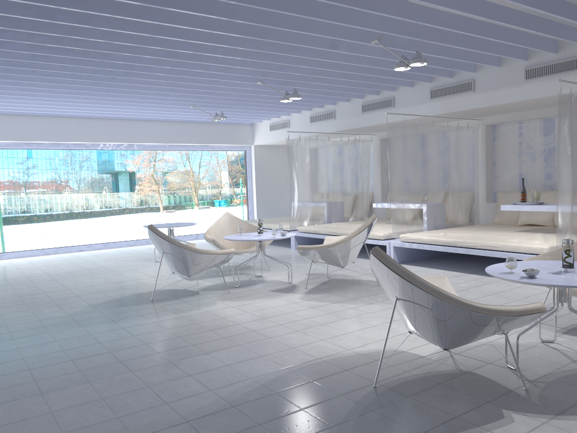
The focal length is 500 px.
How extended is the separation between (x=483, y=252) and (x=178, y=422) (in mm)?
4094

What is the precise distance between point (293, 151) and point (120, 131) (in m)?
3.50

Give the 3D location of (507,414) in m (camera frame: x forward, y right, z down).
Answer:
(2.32, 1.02, 0.92)

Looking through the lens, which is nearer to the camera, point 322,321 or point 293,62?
point 322,321

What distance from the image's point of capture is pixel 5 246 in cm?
998

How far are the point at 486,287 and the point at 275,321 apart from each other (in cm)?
228

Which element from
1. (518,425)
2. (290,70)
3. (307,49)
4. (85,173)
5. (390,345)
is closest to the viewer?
(518,425)

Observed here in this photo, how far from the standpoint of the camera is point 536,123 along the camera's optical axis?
23.3 feet

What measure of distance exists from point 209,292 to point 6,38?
3.00 m

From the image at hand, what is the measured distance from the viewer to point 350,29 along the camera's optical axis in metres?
4.79

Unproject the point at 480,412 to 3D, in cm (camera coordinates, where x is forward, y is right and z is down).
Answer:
(235, 90, 92)

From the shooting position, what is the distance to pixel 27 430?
2.34 meters

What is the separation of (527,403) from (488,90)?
4887mm

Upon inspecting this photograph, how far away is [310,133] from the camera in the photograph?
945cm

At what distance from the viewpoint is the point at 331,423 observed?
90.3 inches

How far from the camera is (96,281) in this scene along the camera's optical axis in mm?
6176

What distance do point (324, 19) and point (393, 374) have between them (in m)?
2.87

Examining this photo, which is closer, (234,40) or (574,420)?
(574,420)

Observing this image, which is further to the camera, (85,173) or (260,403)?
(85,173)

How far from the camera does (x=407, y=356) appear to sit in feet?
10.3

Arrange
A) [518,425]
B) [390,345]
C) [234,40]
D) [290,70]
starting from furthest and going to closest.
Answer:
[290,70], [234,40], [390,345], [518,425]

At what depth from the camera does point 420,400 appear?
2498 millimetres

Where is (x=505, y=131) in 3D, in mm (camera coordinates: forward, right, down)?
(7496, 3258, -1281)
